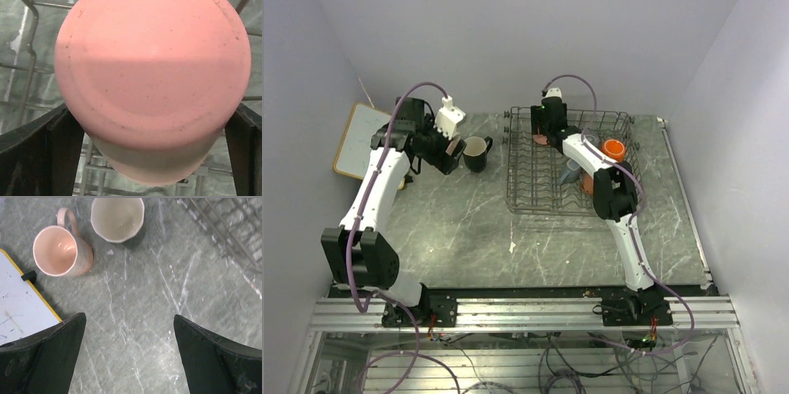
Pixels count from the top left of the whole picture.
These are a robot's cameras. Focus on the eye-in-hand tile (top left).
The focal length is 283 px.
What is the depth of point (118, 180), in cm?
21.4
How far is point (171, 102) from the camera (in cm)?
9.7
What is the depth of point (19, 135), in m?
0.09
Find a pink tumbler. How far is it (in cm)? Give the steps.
Location: (151, 54)
Edges: (64, 18), (229, 118)
Span in pixels = √((229 − 64)² + (118 − 18)²) = 193 px
True span ≈ 7.1 cm
Depth = focal length × true span / span in pixels = 283 × 7.1 / 193 = 10.4 cm
